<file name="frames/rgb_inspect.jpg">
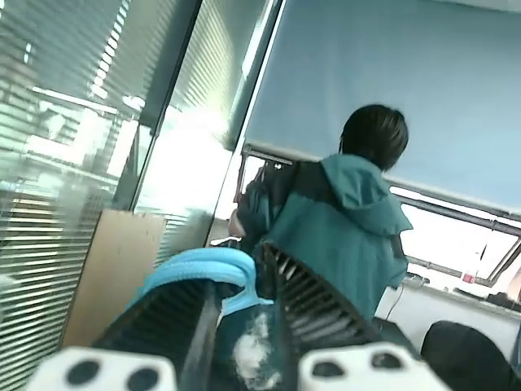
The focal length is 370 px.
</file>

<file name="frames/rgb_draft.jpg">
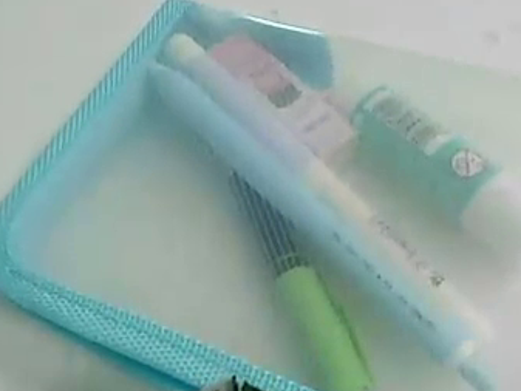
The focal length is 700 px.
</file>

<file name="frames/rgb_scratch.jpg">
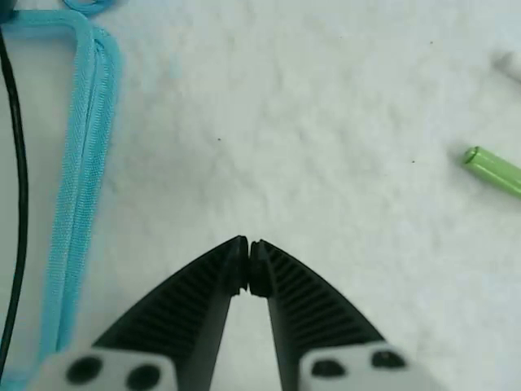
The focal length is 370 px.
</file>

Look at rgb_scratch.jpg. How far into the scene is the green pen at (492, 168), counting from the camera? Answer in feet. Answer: 0.6 feet.
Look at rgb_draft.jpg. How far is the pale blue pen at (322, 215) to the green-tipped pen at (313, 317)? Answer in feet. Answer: Best guess: 0.1 feet.
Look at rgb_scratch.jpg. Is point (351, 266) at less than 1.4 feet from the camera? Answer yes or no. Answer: yes
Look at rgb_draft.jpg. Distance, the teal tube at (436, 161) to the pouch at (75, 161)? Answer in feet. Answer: approx 0.4 feet
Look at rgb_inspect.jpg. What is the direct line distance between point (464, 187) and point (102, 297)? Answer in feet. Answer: Somewhere around 5.7 feet.
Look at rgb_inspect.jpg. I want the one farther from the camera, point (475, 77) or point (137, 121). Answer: point (475, 77)
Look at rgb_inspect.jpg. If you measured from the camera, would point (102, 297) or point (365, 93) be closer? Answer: That's point (102, 297).
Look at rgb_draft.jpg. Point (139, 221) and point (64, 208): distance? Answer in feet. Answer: Roughly 0.1 feet.
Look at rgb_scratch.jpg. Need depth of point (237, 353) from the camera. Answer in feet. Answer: That's 0.7 feet.
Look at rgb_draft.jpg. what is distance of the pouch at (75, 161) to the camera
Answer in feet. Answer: 0.8 feet or so.
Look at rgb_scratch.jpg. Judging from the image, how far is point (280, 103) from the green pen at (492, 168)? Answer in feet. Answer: 0.4 feet
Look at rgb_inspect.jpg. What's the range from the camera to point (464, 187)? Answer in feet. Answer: The depth is 6.2 feet.
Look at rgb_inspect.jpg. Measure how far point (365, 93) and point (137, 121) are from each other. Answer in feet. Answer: About 4.2 feet, straight-line.
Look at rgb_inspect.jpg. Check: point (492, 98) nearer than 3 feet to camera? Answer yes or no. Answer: no
